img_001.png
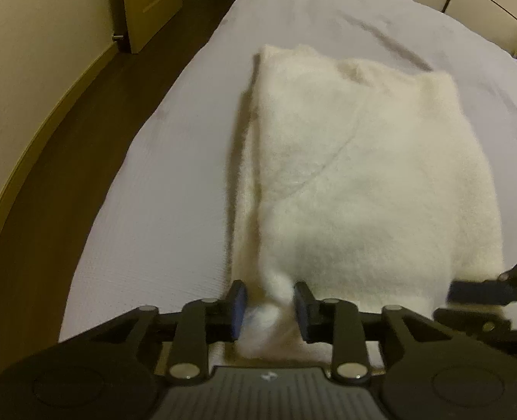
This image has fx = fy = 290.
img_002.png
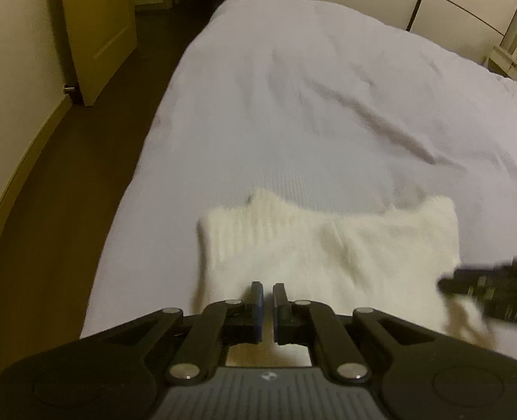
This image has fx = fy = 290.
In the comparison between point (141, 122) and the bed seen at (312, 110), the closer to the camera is the bed seen at (312, 110).
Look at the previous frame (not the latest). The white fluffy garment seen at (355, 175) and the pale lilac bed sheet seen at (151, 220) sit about 12.2 centimeters from each other.
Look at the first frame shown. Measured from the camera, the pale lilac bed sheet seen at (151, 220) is 15.7 centimeters away.
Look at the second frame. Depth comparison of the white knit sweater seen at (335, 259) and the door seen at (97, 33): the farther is the door.
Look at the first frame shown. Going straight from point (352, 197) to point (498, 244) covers 14.8 centimeters.
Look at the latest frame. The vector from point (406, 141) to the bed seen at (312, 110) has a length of 11.9 centimeters.
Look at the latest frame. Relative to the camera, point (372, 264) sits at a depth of 17.4 centimeters.
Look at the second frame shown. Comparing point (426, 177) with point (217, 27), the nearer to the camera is point (426, 177).
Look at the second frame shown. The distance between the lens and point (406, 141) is 30.2 centimeters.
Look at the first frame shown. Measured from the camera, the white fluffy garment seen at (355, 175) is 16.4 centimeters away.
